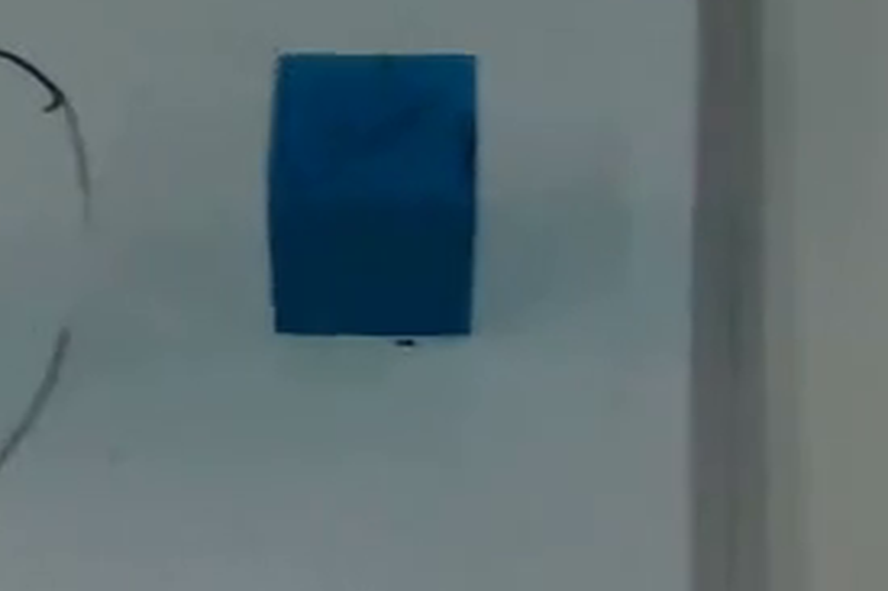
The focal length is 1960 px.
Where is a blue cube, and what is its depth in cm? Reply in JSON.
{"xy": [372, 143], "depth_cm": 45.2}
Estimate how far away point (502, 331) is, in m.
0.479
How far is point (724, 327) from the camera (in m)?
0.474
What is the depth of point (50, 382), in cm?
48.1
